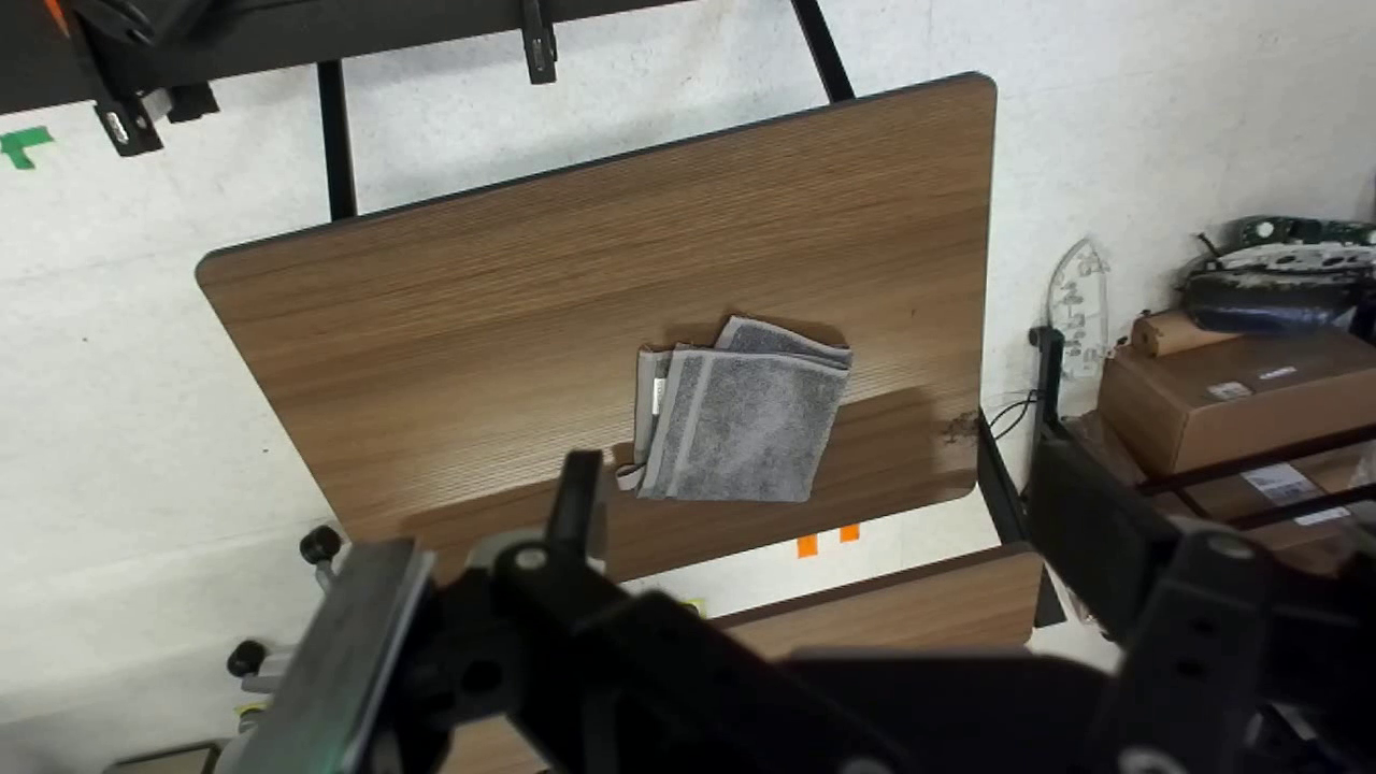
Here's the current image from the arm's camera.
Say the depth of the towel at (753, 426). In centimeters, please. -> 75.8 centimeters
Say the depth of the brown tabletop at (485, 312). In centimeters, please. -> 65.3 centimeters
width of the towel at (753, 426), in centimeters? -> 19.3 centimeters
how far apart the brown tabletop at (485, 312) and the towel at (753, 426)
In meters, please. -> 0.271 meters
